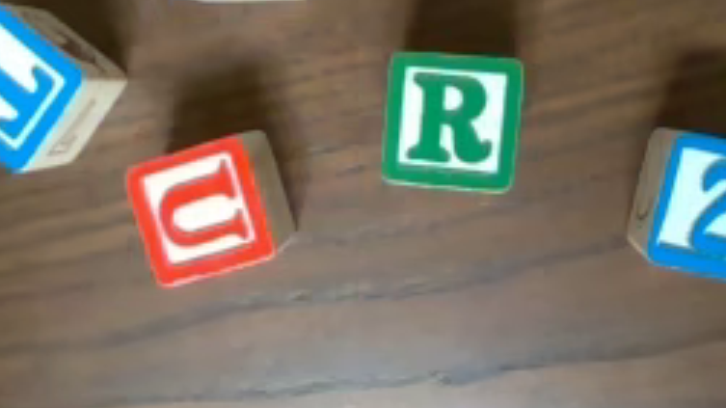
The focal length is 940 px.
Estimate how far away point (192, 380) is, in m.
0.26
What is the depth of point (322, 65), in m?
0.24
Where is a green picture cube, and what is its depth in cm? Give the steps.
Location: (458, 94)
Endpoints: (385, 117), (518, 127)
Apparent span = √((518 − 385)² + (127 − 117)²) = 133 px
Real span ≈ 3.0 cm
Depth = focal length × real span / apparent span = 940 × 3.0 / 133 = 21.2 cm
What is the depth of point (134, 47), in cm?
24.8
